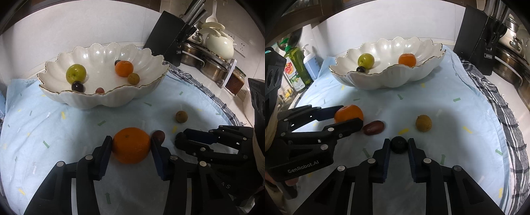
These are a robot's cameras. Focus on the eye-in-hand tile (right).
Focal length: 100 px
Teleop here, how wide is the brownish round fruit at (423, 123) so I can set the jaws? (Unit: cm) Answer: roughly 2.2 cm
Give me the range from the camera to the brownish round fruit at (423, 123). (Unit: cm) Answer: roughly 12.8 cm
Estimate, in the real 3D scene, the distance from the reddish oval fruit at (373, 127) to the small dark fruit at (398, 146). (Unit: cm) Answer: roughly 4.6 cm
